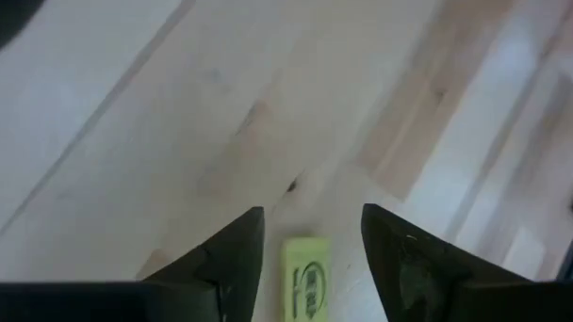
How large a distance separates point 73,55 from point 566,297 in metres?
0.142

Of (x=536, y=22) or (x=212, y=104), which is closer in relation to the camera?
(x=212, y=104)

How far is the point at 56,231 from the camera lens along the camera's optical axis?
109 mm

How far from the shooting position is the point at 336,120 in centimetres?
14.5

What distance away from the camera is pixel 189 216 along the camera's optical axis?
0.124 meters

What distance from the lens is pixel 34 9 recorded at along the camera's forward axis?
0.104 metres

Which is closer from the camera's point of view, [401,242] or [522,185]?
[401,242]

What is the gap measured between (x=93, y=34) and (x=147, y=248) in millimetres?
82

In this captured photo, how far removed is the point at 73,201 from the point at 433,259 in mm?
118

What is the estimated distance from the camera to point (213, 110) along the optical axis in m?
0.126

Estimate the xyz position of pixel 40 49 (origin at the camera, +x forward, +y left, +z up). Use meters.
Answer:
(0.105, 0.085, 0.038)

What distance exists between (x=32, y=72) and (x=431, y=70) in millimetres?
176

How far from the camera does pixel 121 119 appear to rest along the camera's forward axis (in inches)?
4.50

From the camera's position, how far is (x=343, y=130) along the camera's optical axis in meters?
0.147

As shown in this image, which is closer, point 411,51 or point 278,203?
point 278,203

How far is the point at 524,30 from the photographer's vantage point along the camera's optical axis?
188 mm

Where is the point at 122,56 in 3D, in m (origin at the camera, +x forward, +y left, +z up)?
(0.113, 0.061, 0.039)
